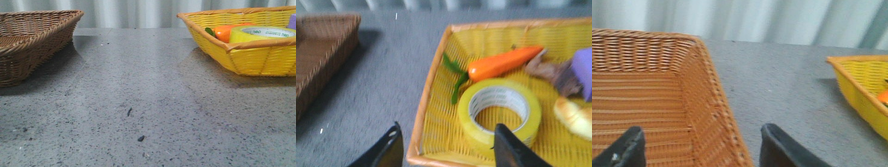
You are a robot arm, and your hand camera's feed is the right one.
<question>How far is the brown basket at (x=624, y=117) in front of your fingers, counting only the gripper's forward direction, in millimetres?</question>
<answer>242 millimetres.</answer>
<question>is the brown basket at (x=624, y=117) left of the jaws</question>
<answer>Yes.</answer>
